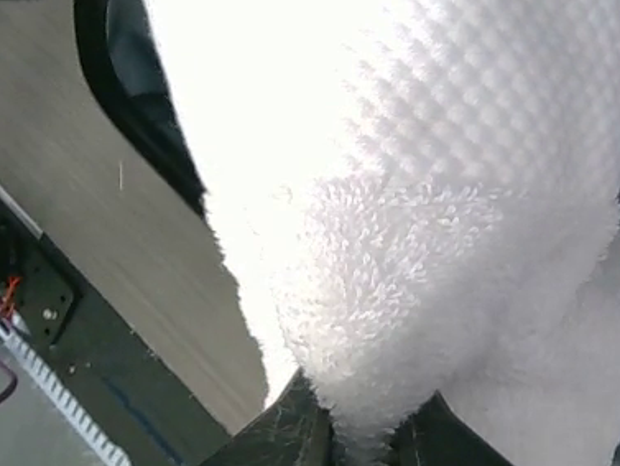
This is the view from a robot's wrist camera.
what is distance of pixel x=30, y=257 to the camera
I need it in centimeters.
61.1 centimetres
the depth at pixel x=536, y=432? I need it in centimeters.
12.8 centimetres
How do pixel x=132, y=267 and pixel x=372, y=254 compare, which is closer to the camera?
Pixel x=372, y=254
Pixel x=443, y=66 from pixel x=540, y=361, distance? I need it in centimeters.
6.2 centimetres
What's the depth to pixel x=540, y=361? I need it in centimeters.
12.7 centimetres
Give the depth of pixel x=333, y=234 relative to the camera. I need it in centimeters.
11.9 centimetres
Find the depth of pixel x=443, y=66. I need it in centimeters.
11.5 centimetres
